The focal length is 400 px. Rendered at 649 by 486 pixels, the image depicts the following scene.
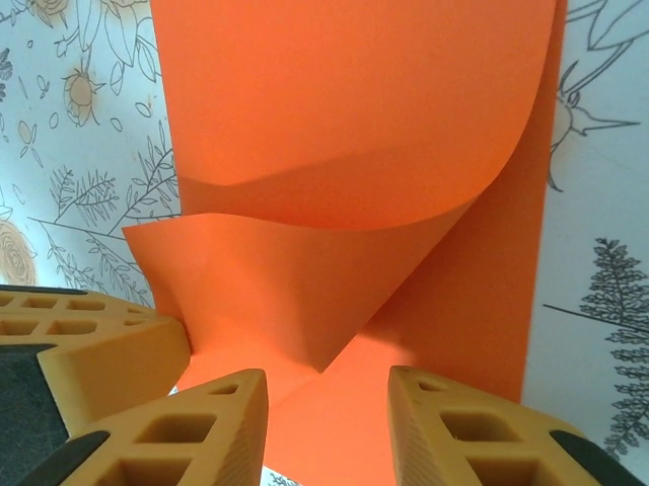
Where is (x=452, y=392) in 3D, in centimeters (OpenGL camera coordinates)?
(2.5, -2.9, -7.7)

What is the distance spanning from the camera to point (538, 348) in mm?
81

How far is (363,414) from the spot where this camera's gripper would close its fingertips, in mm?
24

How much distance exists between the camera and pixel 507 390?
8.6 cm

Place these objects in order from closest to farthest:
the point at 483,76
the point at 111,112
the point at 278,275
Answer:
the point at 483,76, the point at 278,275, the point at 111,112

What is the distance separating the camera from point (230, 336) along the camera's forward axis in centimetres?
11.3

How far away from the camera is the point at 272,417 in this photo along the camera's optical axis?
0.429 ft

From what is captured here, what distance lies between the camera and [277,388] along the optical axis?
114mm

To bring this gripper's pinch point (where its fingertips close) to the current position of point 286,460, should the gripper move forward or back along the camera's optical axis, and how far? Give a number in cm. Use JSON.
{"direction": "forward", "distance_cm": 4.1}

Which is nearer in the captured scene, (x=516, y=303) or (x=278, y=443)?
(x=516, y=303)

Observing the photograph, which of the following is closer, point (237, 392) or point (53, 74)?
point (237, 392)

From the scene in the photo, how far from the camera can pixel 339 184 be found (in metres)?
0.094

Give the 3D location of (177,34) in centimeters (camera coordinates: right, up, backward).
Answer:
(-4.0, 5.6, -10.6)

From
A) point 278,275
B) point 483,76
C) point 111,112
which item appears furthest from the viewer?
point 111,112

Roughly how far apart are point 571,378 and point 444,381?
2.5cm

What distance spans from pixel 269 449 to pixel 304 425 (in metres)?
0.023

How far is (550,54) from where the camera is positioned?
2.63 inches

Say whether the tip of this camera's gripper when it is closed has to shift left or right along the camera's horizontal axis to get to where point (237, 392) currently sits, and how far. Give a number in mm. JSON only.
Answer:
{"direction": "left", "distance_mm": 18}

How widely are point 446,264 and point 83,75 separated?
0.440ft

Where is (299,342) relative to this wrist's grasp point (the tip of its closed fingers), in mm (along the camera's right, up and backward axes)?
(-7, 9, -7)

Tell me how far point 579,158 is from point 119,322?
114 millimetres

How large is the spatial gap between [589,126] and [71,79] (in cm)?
15.6

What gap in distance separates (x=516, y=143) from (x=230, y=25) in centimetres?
7.2

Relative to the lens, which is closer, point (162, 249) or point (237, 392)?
point (237, 392)

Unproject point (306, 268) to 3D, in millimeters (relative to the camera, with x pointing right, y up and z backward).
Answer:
(-4, -6, -91)

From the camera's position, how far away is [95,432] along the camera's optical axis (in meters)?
0.064

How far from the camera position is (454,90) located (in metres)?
0.076
